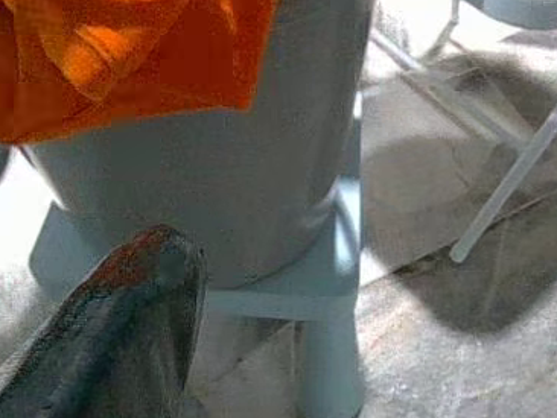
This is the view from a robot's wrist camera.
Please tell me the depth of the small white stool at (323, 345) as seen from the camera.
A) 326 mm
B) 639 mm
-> B) 639 mm
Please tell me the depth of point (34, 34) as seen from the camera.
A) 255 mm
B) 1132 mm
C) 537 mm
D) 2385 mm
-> A) 255 mm
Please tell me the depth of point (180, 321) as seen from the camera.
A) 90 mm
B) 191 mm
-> A) 90 mm
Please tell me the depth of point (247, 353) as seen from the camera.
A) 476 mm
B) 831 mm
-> B) 831 mm
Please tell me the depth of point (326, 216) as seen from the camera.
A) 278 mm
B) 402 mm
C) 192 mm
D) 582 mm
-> D) 582 mm
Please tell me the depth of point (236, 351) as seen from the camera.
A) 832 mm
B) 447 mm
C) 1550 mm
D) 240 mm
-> A) 832 mm
